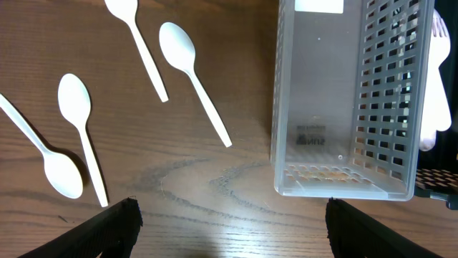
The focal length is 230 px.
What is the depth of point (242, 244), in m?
0.30
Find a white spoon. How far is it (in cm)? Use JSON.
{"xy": [177, 46], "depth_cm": 28.1}
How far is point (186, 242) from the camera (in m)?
0.30
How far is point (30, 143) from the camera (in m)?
0.28
